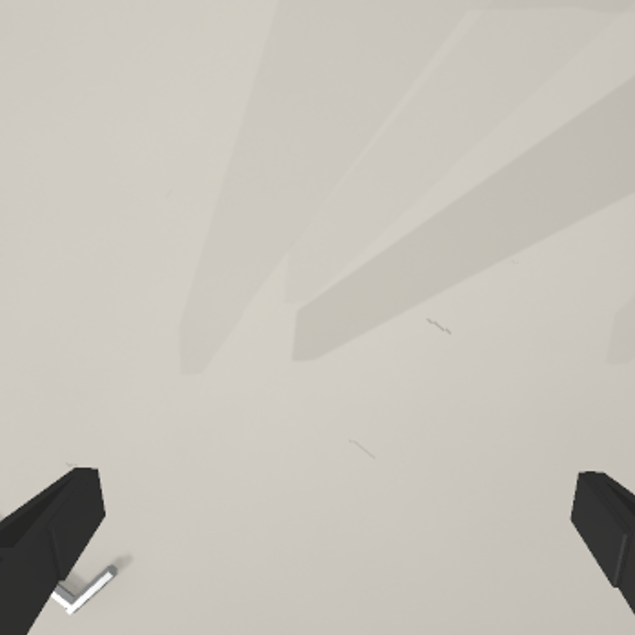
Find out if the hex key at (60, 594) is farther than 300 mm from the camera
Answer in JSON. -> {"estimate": false}
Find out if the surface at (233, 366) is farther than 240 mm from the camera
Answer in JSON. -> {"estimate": false}
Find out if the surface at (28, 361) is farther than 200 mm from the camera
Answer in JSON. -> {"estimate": false}
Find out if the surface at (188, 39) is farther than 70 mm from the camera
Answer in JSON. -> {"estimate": true}
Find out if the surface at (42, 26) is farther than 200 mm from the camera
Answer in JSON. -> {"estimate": false}
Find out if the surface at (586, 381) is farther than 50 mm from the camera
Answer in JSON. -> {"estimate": true}
